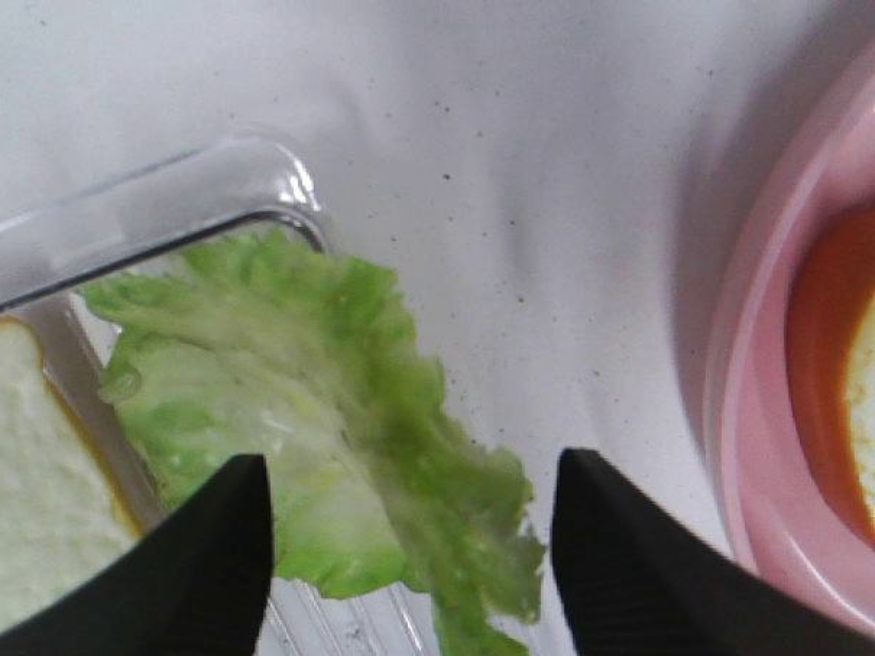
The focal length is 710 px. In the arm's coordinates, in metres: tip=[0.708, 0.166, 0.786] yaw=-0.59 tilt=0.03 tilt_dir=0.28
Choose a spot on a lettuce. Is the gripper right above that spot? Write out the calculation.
Lettuce: pixel (372, 458)
Spot straight below the gripper: (409, 502)
Gap right in the picture ≈ -0.007 m
Gap up in the picture ≈ 0.010 m
Picture right, in the arm's axes = (cos(yaw), sin(yaw)) = (cos(-0.59), sin(-0.59)) = (0.831, -0.556)
Picture up, in the arm's axes = (-sin(yaw), cos(yaw)) = (0.556, 0.831)
Move = gap right * picture right + gap up * picture up = -0.007 * (0.831, -0.556) + 0.010 * (0.556, 0.831) = (0.000, 0.012) m
New position = tip + move = (0.708, 0.166) + (0.000, 0.012) = (0.708, 0.178) m
Length of the move = sqrt(0.000^2 + 0.012^2) = 0.012 m
Lined up (within 0.02 m)? 0.012 < 0.02, so yes
